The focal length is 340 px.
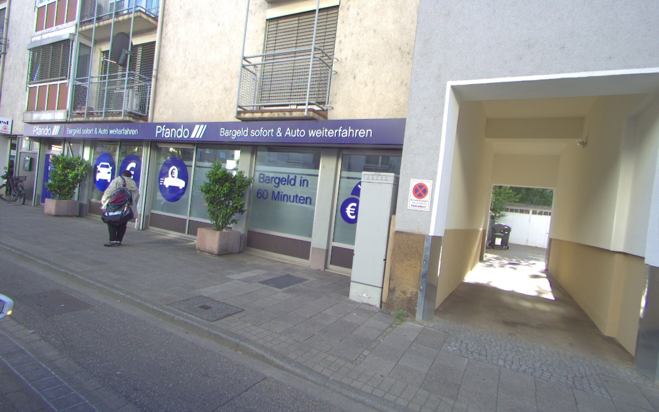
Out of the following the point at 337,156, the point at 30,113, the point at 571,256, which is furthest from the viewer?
the point at 30,113

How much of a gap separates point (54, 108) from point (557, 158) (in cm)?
1759

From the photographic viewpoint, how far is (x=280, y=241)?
295 inches

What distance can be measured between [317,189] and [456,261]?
3122 mm

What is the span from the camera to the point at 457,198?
5.90 m

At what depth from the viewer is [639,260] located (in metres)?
4.44

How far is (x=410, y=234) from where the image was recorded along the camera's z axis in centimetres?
466

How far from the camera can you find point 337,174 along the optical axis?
22.7ft

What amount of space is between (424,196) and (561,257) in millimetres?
7975

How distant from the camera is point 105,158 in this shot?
1085cm

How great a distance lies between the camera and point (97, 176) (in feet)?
36.1

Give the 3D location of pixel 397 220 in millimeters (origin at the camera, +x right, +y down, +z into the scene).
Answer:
(930, 79, 4759)

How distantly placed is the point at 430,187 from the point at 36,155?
50.7 feet

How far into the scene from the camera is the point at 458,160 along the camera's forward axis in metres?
5.52

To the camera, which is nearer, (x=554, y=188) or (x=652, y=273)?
(x=652, y=273)

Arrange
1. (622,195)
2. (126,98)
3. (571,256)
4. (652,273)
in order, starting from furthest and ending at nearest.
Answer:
(126,98)
(571,256)
(622,195)
(652,273)

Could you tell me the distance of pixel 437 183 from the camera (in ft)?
14.9

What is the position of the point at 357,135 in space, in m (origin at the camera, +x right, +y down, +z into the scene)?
(0.47, -1.38, 6.12)

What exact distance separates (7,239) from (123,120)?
3.97 m

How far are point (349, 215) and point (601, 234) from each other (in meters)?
4.29

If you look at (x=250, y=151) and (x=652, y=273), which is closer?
(x=652, y=273)

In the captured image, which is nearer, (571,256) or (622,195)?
(622,195)

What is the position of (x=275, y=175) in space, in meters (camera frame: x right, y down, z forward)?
(-1.33, -0.91, 8.10)
